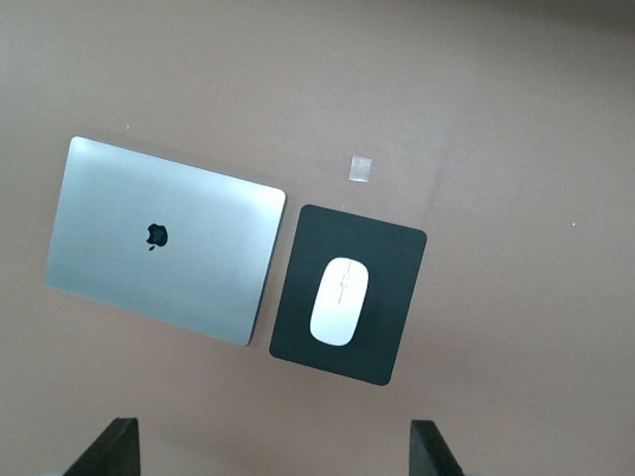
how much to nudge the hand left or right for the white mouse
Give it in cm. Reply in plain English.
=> 5.7 centimeters to the right, approximately.
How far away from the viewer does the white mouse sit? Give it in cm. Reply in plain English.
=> The depth is 58.9 centimeters.
